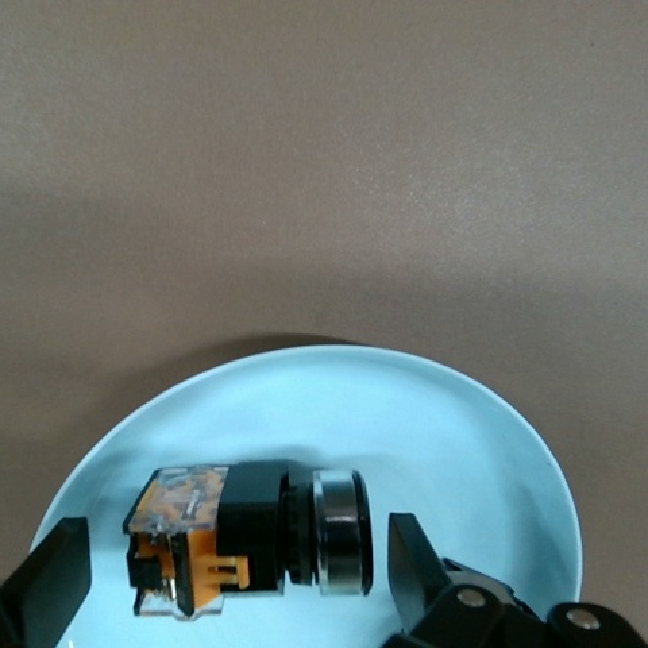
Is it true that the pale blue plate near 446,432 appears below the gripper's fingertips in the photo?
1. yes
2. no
2

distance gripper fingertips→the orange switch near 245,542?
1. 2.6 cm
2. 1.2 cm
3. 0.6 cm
1

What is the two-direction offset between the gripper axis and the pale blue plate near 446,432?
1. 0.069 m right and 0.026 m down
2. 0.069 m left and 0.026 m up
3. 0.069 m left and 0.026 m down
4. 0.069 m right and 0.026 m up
4

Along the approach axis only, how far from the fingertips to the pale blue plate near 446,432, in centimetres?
1.6 cm

